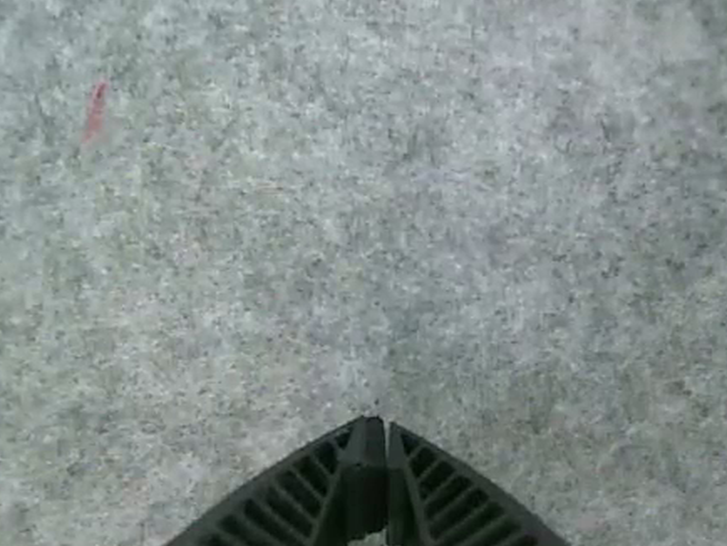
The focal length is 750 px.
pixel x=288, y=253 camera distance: 14.6 cm
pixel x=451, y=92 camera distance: 14.8 cm
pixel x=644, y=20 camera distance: 14.5 cm
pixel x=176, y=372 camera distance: 14.5 cm
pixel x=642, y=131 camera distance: 14.1 cm
